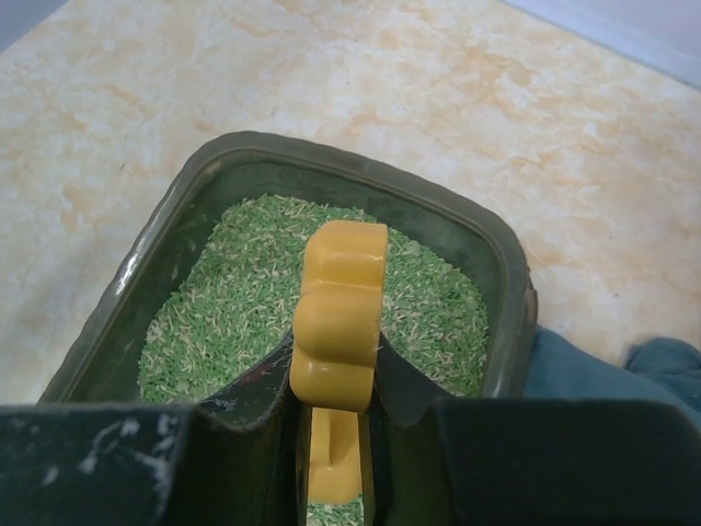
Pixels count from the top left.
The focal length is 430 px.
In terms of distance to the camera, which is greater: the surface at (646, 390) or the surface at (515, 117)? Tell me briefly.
Probably the surface at (515, 117).
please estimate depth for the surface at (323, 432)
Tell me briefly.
Approximately 18.0 cm.
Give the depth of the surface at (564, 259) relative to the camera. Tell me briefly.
Close to 35.5 cm.
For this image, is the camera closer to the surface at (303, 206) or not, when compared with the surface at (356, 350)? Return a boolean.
False
